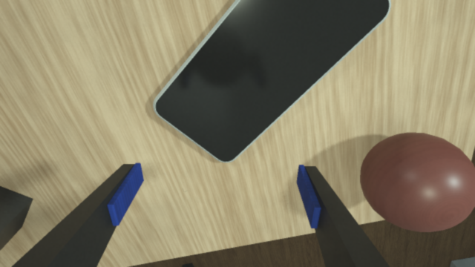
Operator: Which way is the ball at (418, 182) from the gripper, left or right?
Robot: right
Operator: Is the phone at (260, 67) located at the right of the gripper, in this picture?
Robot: yep
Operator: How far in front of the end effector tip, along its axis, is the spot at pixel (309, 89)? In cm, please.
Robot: 7.4 cm
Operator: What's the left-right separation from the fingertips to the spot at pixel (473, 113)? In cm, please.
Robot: right: 18.4 cm
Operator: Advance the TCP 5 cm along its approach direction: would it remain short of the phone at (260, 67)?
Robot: yep
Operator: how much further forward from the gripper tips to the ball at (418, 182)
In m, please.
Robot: 0.028 m
